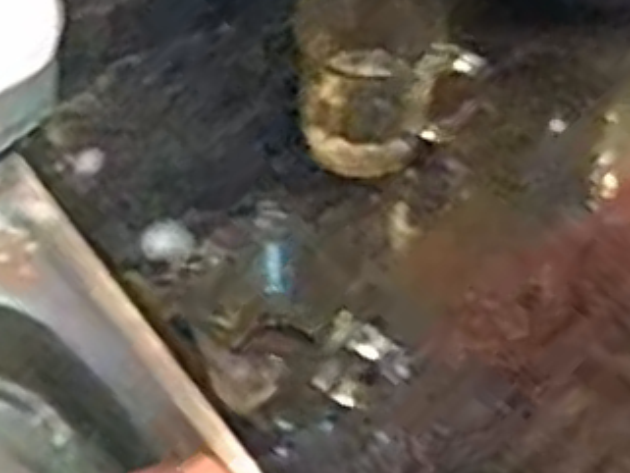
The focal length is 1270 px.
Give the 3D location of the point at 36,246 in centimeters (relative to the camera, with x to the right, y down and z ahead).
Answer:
(-15.6, 0.5, 72.6)

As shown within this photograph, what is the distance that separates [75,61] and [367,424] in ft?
0.975

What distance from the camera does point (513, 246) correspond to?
758 mm

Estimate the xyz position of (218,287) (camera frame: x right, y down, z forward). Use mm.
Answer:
(-53, 28, 711)

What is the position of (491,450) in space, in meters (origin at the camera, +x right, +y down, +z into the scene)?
(0.096, 0.115, 0.690)

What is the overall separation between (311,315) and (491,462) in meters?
0.125

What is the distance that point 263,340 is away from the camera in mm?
698

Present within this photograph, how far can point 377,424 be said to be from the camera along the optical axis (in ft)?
2.268

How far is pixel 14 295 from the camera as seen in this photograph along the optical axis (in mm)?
717

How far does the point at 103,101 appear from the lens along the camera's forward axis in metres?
0.775

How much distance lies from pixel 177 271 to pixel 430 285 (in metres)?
0.143

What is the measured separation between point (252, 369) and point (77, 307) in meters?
0.105

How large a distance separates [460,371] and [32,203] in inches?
10.30

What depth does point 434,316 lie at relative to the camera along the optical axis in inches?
28.28

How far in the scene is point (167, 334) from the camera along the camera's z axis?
701 mm

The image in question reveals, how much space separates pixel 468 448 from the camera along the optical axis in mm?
690

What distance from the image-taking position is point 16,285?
72.0cm

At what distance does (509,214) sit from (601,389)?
12.3cm
